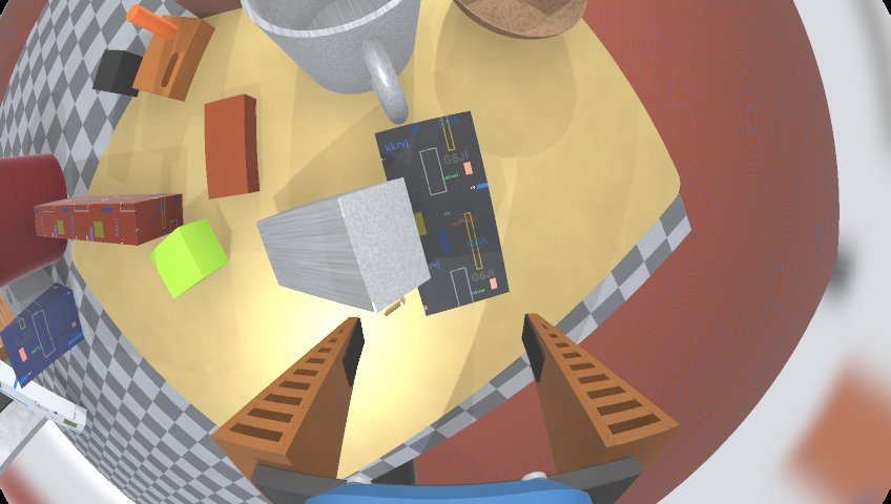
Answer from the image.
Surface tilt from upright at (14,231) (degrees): 0
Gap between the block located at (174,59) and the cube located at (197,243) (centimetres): 10
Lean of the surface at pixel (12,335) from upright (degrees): 0
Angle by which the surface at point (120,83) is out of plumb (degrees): 1
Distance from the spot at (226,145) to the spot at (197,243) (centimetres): 7
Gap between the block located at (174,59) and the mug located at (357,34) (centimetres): 8
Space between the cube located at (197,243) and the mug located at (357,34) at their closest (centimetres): 13
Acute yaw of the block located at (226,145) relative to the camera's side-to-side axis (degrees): 88
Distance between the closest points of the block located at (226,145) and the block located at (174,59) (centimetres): 4
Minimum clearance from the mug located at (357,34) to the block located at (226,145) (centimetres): 4
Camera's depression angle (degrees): 73
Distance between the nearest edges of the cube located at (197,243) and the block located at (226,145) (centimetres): 2
